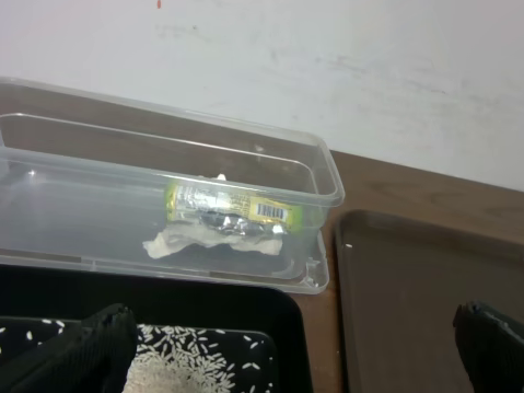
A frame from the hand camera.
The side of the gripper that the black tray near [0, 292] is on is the left.
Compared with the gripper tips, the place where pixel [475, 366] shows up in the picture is lower.
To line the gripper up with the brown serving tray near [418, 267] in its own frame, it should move 13.9 cm to the right and 17.2 cm down.
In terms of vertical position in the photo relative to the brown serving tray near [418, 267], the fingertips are further down.
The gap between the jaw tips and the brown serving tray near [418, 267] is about 33.3 cm.
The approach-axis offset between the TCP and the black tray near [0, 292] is 11.4 cm.
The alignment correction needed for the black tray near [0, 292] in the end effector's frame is 19.8 cm to the left and 9.1 cm down.
